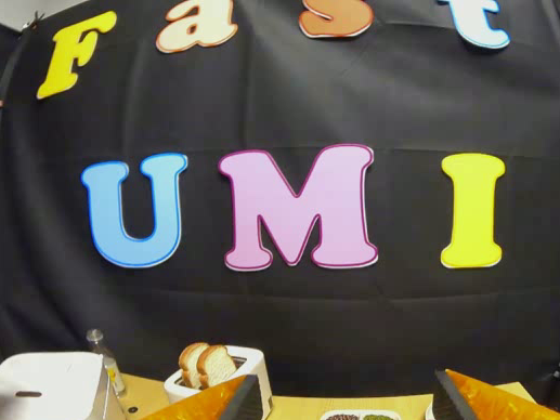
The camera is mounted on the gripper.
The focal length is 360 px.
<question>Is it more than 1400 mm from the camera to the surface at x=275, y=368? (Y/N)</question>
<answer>N</answer>
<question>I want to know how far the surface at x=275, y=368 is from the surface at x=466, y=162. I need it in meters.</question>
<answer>0.743 m or so.</answer>
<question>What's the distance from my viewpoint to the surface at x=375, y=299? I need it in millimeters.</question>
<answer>I'd estimate 755 mm.</answer>
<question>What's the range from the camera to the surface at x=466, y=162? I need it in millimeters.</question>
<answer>That's 730 mm.</answer>
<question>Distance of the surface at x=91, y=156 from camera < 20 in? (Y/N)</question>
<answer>N</answer>
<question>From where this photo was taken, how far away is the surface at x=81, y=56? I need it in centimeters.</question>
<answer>About 83.6 cm.</answer>
